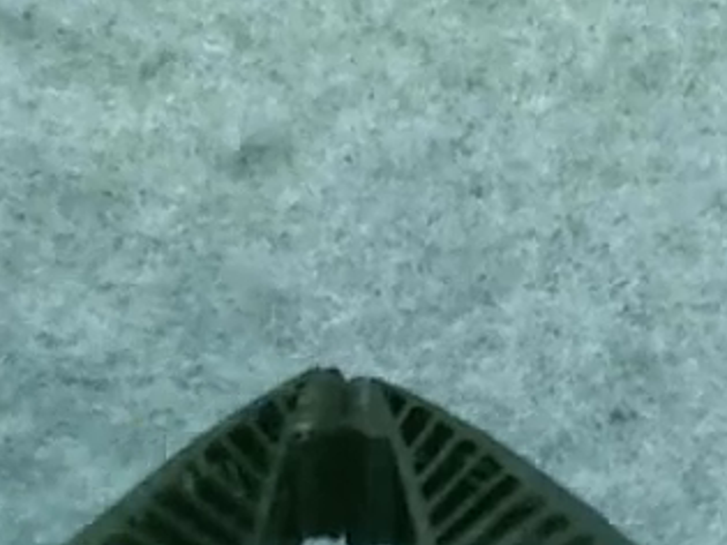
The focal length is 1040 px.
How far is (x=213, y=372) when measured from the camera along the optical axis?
14.7 centimetres

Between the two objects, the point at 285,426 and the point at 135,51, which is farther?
the point at 135,51

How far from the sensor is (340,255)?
0.151 metres

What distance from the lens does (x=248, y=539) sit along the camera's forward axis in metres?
0.099

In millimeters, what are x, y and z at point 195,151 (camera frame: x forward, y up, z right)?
(151, 17, -24)

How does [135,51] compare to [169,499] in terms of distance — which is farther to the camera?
[135,51]

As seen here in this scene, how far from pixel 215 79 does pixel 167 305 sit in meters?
0.034

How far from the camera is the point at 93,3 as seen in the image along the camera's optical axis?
0.502 ft

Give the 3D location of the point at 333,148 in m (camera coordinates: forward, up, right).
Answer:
(0.154, 0.018, -0.004)

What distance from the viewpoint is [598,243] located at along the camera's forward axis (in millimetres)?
156

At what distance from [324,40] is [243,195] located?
0.088 ft

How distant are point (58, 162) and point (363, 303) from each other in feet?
0.154

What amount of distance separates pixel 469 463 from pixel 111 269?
0.064 meters

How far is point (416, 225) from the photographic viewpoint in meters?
0.153

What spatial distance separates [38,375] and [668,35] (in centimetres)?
10.7

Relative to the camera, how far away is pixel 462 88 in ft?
0.517

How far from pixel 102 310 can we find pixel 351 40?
5.3 centimetres

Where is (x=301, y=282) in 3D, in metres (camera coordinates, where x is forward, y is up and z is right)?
(0.150, -0.001, -0.009)

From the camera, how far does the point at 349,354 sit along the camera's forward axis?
149 millimetres

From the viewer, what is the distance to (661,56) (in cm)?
16.2

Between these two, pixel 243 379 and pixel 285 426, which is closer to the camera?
pixel 285 426
